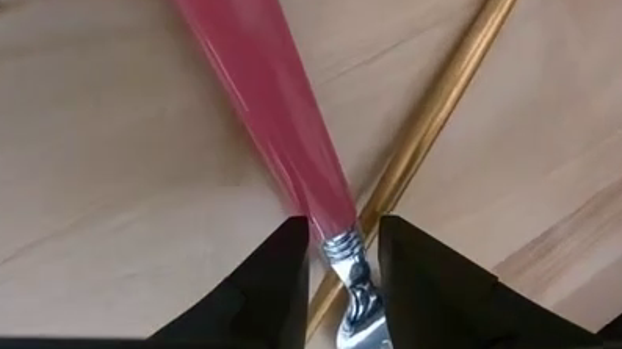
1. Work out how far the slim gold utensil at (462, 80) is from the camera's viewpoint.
Approximately 130 mm.
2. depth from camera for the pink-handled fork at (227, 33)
That's 93 mm.
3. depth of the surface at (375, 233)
Roughly 140 mm.
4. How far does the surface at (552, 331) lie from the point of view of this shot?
Looks like 62 mm.
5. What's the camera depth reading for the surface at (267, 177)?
The camera is 120 mm from the surface at (267, 177).
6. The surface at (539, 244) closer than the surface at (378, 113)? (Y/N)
N
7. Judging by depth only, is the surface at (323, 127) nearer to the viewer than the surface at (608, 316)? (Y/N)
Y
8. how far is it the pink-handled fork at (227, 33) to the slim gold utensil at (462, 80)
Close to 66 mm.
